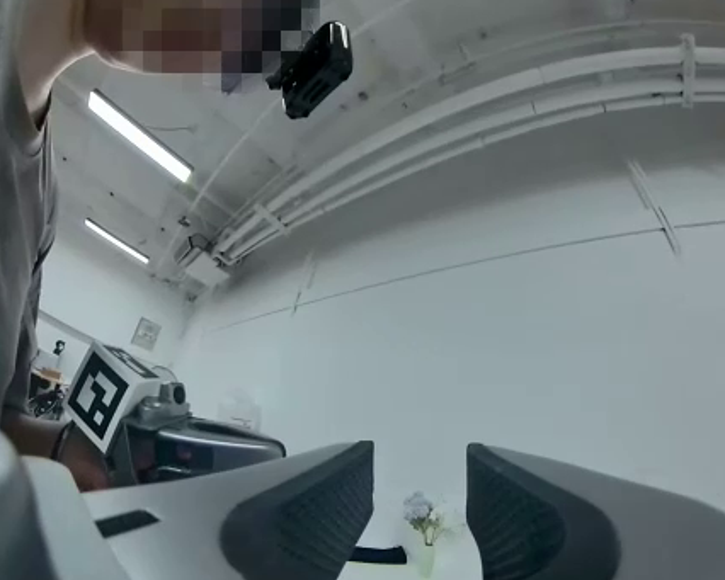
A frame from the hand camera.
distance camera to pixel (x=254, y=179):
8.8 feet
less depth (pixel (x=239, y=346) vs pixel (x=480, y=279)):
Pixel (x=480, y=279)
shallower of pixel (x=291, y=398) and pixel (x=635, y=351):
Pixel (x=635, y=351)
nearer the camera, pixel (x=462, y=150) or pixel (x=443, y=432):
Pixel (x=443, y=432)
